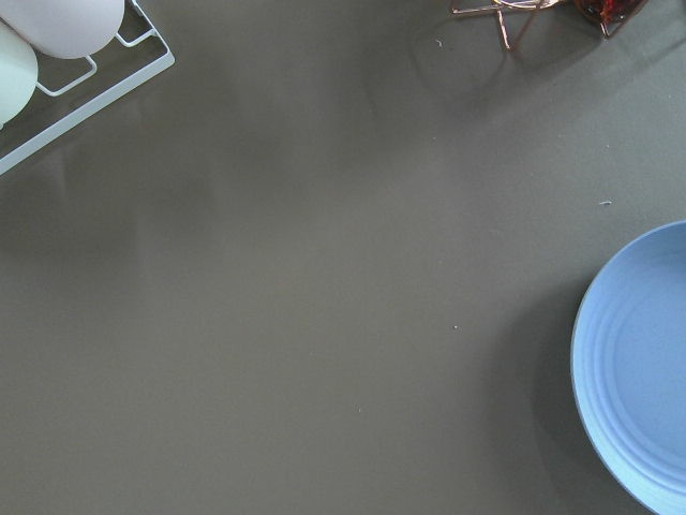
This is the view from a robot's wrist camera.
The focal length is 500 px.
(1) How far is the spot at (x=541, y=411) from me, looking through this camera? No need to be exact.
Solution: 37 centimetres or so.
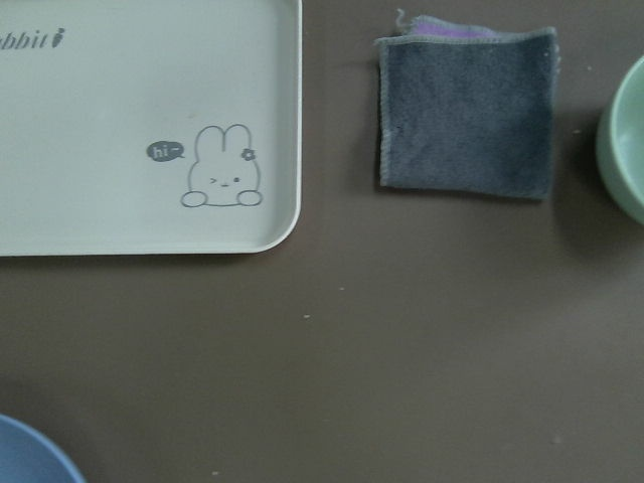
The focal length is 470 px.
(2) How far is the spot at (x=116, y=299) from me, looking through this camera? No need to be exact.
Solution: 34 centimetres or so.
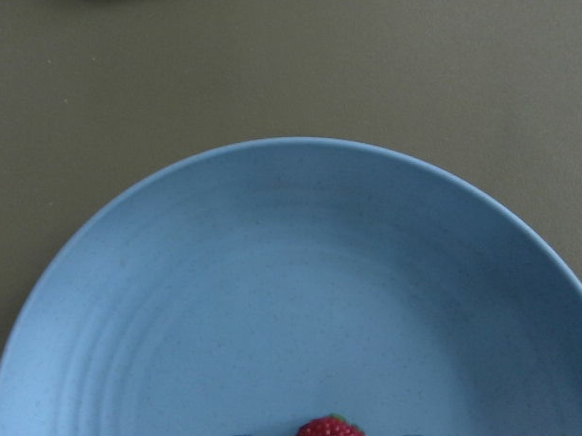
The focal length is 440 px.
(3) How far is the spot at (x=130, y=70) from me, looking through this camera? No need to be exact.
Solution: 21 centimetres or so.
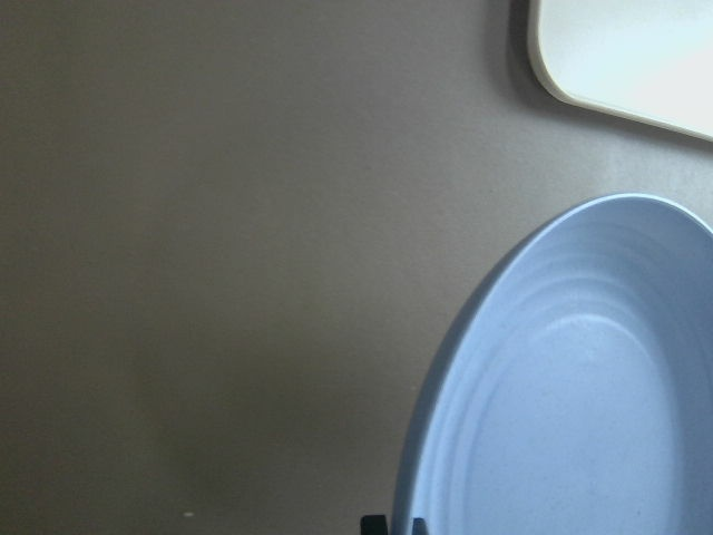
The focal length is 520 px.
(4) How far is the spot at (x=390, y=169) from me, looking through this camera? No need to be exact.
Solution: 25 centimetres or so.
